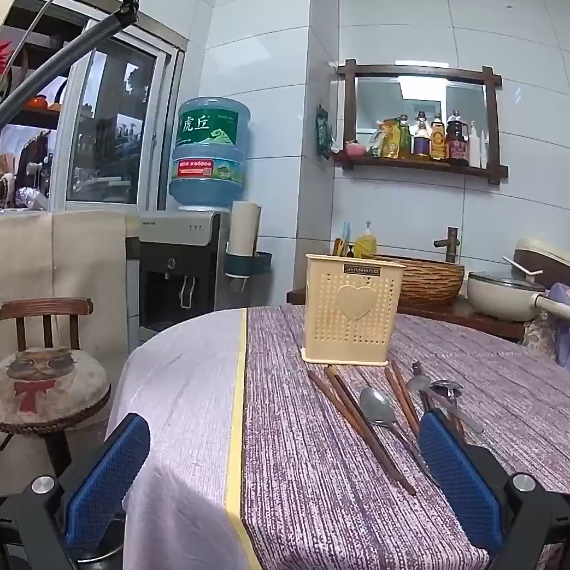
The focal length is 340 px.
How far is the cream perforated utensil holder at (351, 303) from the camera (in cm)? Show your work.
Real span ~ 13.0 cm
Edge pixels: (305, 308), (394, 315)
Span in pixels = sqrt((394 - 305)**2 + (315 - 308)**2) = 89 px
Distance from the camera = focal length * real span / span in pixels = 340 * 13.0 / 89 = 49.7 cm
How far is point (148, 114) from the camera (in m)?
1.010
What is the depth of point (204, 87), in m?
1.157
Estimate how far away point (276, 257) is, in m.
1.176
